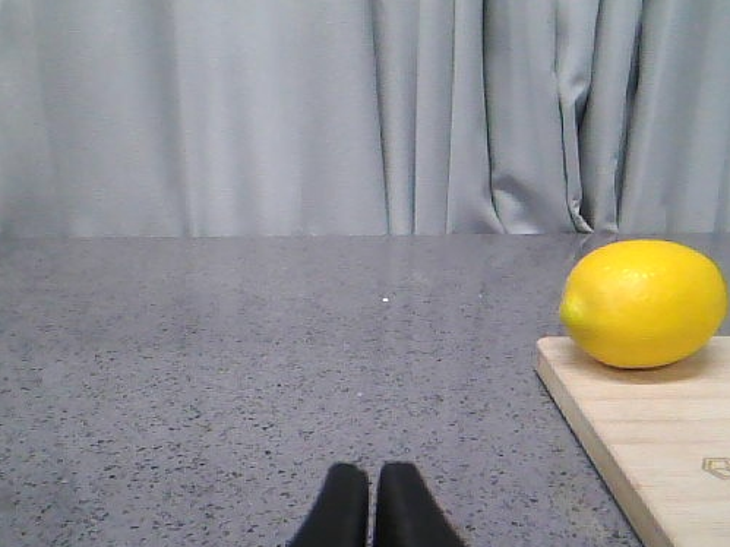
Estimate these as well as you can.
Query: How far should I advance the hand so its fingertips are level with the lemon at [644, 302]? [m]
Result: approx. 0.220m
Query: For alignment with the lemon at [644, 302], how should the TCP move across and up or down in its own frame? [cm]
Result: right 13.0cm, down 4.4cm
